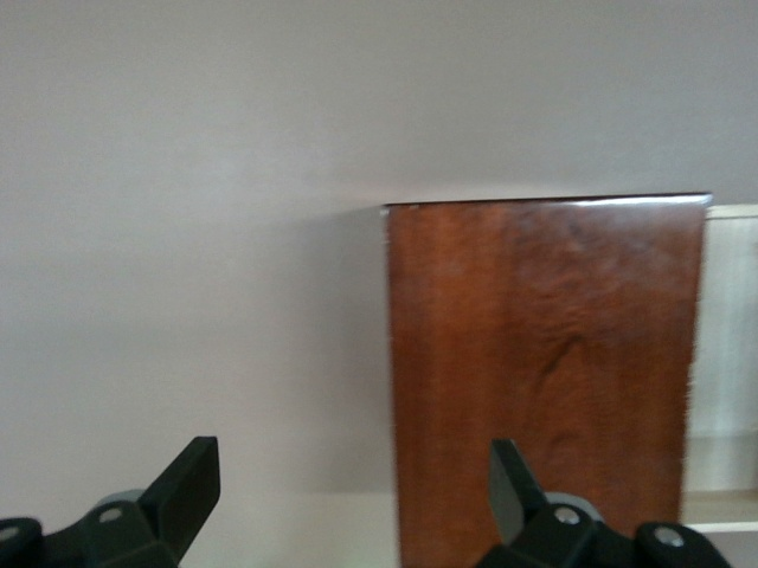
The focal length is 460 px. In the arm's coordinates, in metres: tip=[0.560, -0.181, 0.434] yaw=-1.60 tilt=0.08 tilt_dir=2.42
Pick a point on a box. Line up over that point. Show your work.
Box: at (545, 379)
Spot straight below the gripper: (393, 285)
Error right in the picture: about 0.137 m
Error up in the picture: about -0.052 m
Picture right, in the arm's axes = (cos(yaw), sin(yaw)) = (cos(-1.60), sin(-1.60)) = (-0.029, -1.000)
Picture up, in the arm's axes = (-sin(yaw), cos(yaw)) = (1.000, -0.029)
Move = error right * picture right + error up * picture up = 0.137 * (-0.029, -1.000) + (-0.052) * (1.000, -0.029) = (-0.056, -0.135) m
Goal = tip + move = (0.560, -0.181) + (-0.056, -0.135) = (0.504, -0.316) m
Length of the move = sqrt((-0.056)^2 + (-0.135)^2) = 0.146 m
Already lined up (within 0.02 m)? 0.146 >= 0.02, so no
